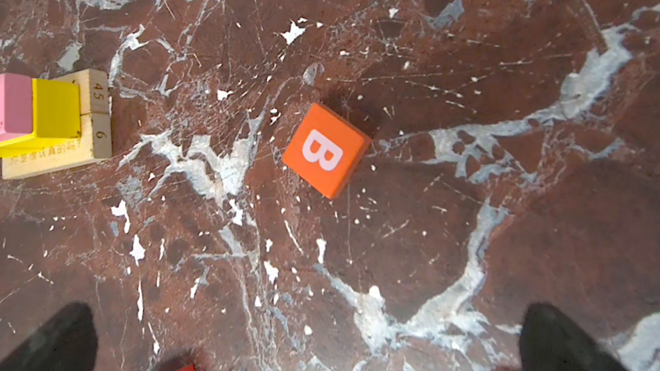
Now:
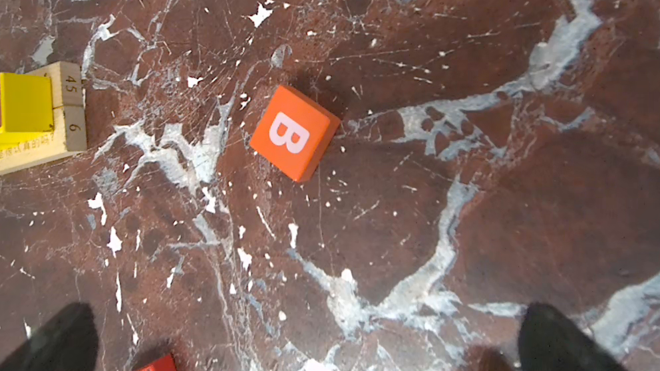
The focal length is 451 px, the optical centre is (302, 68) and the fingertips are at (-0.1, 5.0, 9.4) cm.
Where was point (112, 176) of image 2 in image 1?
[137, 184]
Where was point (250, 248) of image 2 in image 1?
[277, 262]
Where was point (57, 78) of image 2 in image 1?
[86, 85]
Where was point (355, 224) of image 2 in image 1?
[384, 242]
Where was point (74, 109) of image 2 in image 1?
[101, 116]
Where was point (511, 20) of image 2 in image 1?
[543, 50]
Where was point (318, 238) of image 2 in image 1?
[346, 254]
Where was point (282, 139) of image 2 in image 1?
[315, 156]
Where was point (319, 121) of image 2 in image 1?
[353, 139]
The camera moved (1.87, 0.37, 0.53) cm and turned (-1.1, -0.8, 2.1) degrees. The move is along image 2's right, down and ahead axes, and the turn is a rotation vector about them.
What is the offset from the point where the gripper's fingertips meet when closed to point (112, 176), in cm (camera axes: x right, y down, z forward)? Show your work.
In image 1: (137, 184)
Lens distortion: small
Corrected for the turn = (137, 184) rotated by (1.1, 0.8, -2.1) degrees = (149, 180)
Parallax in x = 149 - 112 = 37 px
Pixels from centre = 149 - 302 = -153 px
Depth = (focal length * move right - pixels from centre * move ahead) / parallax = (451 * 1.87 - (-153) * 0.53) / 37 = (843.37 - (-81.09)) / 37 = 924.46 / 37 = 25.0 cm
Right of the camera: about -10.5 cm
Down from the camera: about 5.6 cm
From the fingertips = (right, down, depth) - fingertips = (-10.5, 5.6, 25.0) - (-0.1, 5.0, 9.4) = (-10.4, 0.6, 15.6) cm
Between the fingers? no
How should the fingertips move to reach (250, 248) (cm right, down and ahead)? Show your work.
In image 1: (277, 262)
Lens distortion: small
Corrected for the turn = (277, 262) rotated by (1.1, 0.8, -2.1) degrees = (290, 252)
Parallax in x = 290 - 250 = 40 px
Pixels from centre = 290 - 302 = -12 px
Depth = (focal length * move right - pixels from centre * move ahead) / parallax = (451 * 1.87 - (-12) * 0.53) / 40 = (843.37 - (-6.36)) / 40 = 849.73 / 40 = 21.2 cm
Right of the camera: about -2.4 cm
Down from the camera: about 8.0 cm
From the fingertips = (right, down, depth) - fingertips = (-2.4, 8.0, 21.2) - (-0.1, 5.0, 9.4) = (-2.3, 3.0, 11.8) cm
Between the fingers? no
